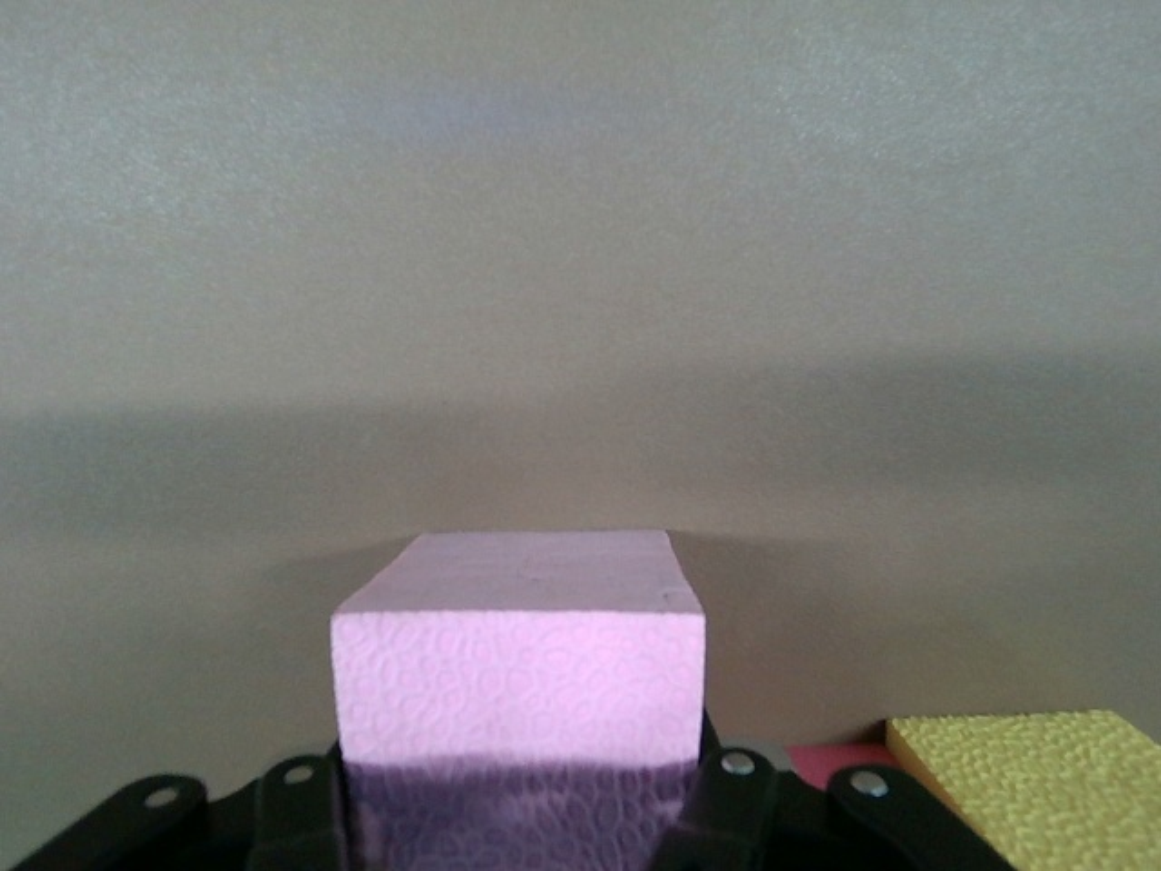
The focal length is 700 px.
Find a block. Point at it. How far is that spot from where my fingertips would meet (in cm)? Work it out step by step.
Where the fingertips would meet: pixel (538, 694), depth: about 16.4 cm
Block: pixel (521, 670), depth: about 11.0 cm
Ahead = object depth - fingertip depth = 11.0 - 16.4 = -5.4 cm
Right of the fingertips: about 0.1 cm
Down from the fingertips: about -2.3 cm
Distance = sqrt(ahead^2 + right^2 + down^2) = sqrt((-5.4)^2 + 0.1^2 + (-2.3)^2) = 5.9 cm
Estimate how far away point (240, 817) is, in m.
0.108
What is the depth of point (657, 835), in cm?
11.3
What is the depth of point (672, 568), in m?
0.137
